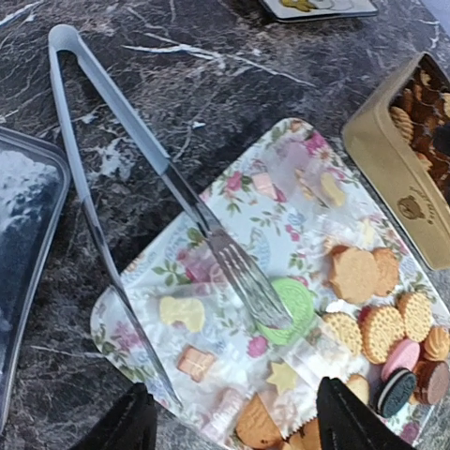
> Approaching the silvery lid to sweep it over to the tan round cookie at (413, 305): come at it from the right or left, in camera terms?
Left.
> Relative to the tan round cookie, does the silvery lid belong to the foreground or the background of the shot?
The foreground.
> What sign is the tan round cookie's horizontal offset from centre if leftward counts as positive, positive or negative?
Negative.
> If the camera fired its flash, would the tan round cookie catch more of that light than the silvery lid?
No.
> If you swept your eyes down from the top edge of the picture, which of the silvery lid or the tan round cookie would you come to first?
The silvery lid.
